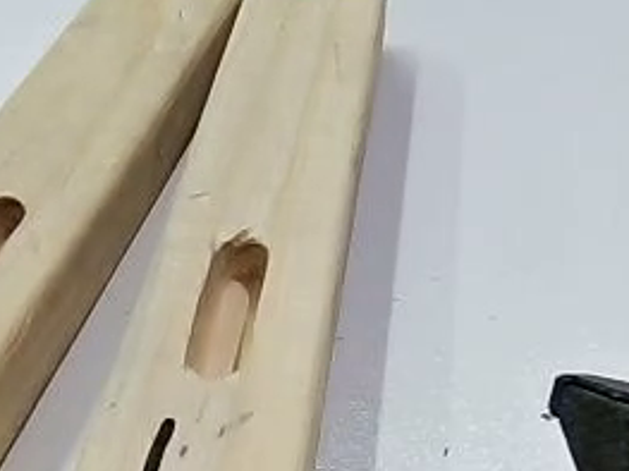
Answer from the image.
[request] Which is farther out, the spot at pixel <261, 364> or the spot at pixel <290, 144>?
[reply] Looks like the spot at pixel <290, 144>.
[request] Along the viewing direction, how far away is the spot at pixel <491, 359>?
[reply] Maybe 155 mm.
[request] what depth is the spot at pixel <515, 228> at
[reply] The depth is 179 mm.
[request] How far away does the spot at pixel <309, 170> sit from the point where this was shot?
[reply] Somewhere near 156 mm.
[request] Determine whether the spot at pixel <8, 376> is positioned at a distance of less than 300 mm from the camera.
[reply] yes
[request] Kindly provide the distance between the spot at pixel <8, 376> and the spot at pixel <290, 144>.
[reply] Around 76 mm, point to point.
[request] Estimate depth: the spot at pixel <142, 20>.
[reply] 196 mm from the camera.
